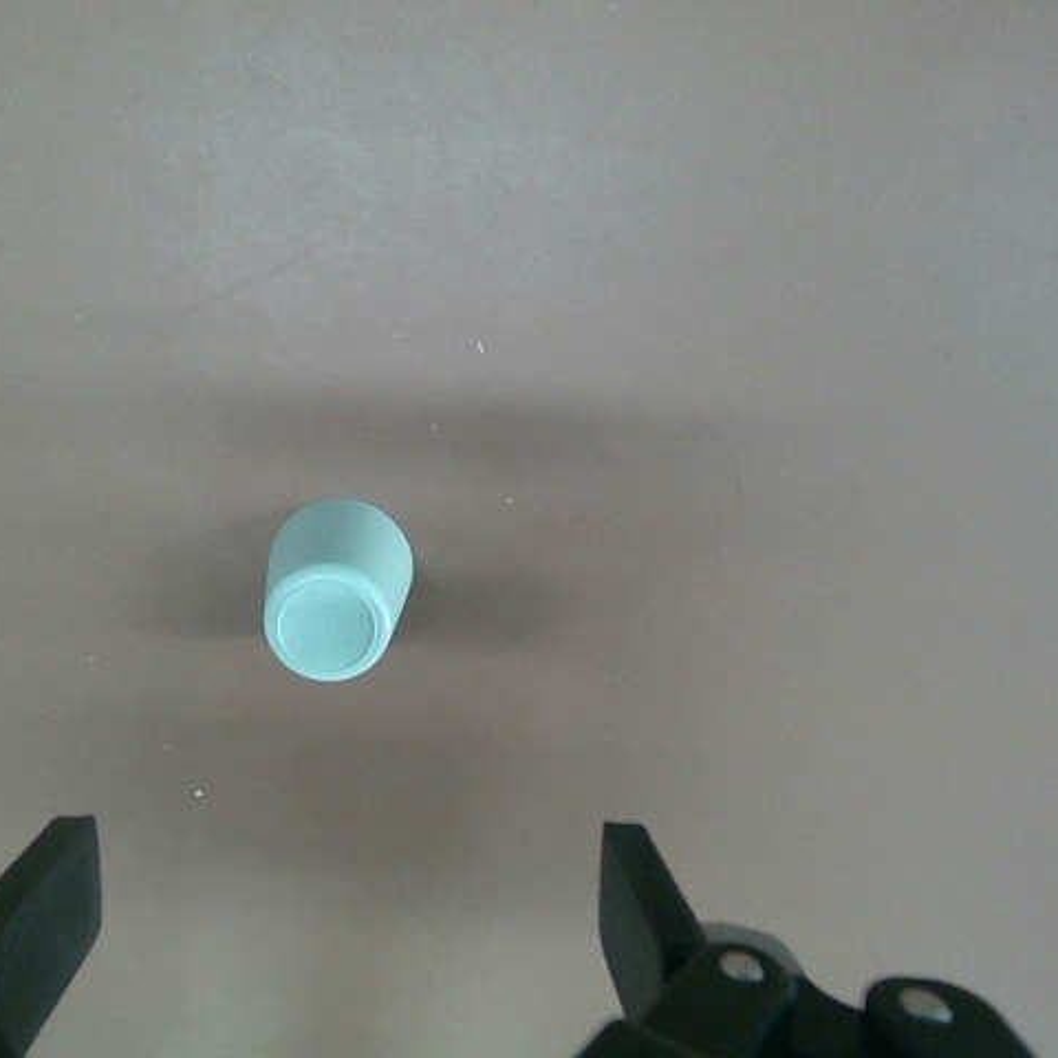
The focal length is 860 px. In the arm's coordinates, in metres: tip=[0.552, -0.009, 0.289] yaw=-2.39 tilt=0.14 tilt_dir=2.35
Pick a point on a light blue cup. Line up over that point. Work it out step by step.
Light blue cup: at (338, 563)
Going straight down, the gripper lands at: (386, 503)
Gap right in the image ≈ -0.020 m
Gap up in the image ≈ -0.010 m
Image right, in the arm's axes = (cos(yaw), sin(yaw)) = (cos(-2.39), sin(-2.39)) = (-0.731, -0.683)
Image up, in the arm's axes = (-sin(yaw), cos(yaw)) = (0.683, -0.731)
Move = gap right × image right + gap up × image up = -0.020 × (-0.731, -0.683) + (-0.010) × (0.683, -0.731) = (0.008, 0.021) m
Target = tip + move = (0.552, -0.009) + (0.008, 0.021) = (0.560, 0.012) m
Length of the move = √(0.008² + 0.021²) = 0.022 m
Lined up before moving (within 0.02 m)? 0.022 ≥ 0.02, so no
